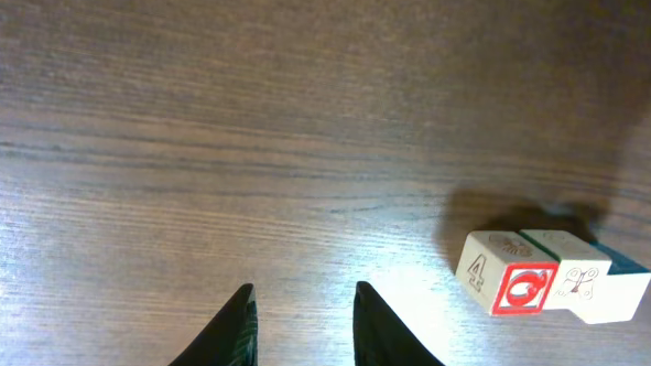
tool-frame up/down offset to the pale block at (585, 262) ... down 0.04 m
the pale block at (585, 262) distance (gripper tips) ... 0.15 m
